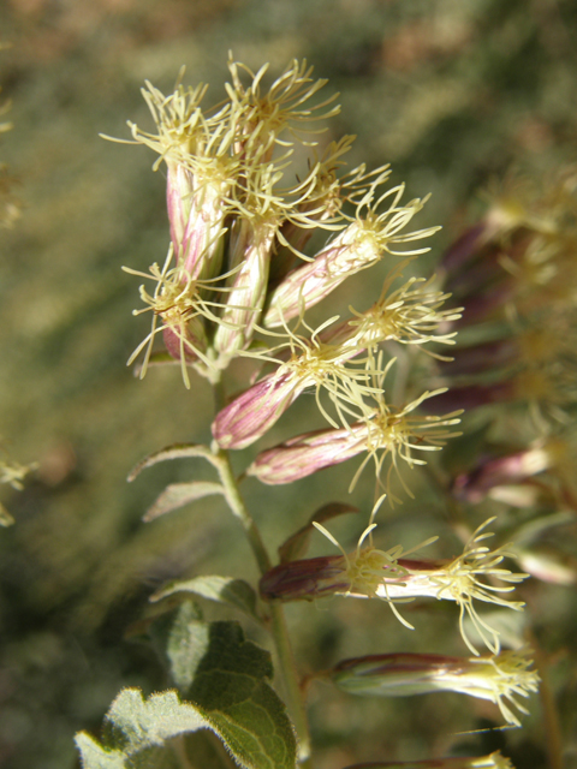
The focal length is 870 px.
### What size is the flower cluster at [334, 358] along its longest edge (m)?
Estimated 0.048 m.

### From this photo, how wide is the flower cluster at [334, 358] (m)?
About 0.030 m, judging by the image.

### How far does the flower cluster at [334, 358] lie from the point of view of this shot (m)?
0.054 m from the camera.

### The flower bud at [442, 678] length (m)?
It's about 0.014 m long.

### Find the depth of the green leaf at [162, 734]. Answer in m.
I'd estimate 0.051 m.

